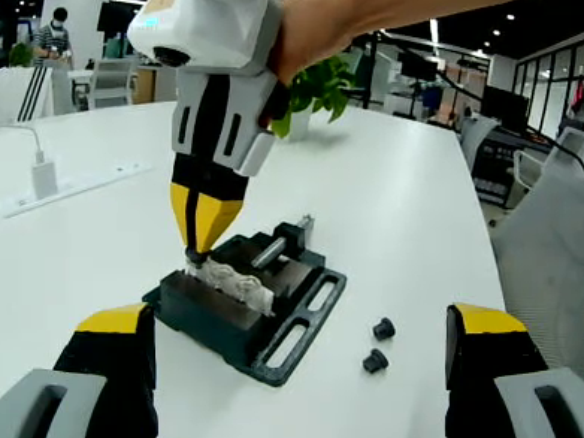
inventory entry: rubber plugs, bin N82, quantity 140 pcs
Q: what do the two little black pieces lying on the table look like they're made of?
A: they look like they're made of black rubber or plastic.
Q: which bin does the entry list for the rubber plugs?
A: the entry lists bin N82.
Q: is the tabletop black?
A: no, it's white.
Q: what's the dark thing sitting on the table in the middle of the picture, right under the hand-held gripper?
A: it's a small bench vise.
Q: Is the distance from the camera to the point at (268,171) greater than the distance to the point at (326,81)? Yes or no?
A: No.
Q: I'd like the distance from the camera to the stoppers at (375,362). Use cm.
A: Close to 22.1 cm.
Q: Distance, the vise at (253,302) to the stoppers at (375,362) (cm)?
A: Looks like 10.5 cm.
